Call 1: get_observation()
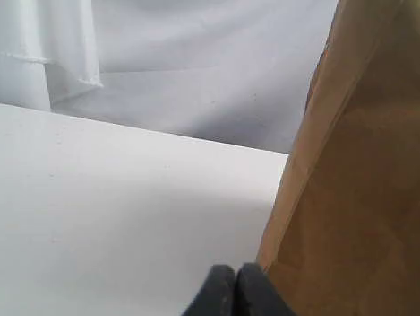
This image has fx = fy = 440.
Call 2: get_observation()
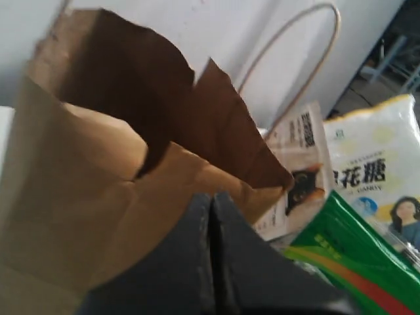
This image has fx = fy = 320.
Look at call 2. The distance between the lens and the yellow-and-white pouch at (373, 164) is 0.400m.
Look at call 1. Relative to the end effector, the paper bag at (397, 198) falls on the right.
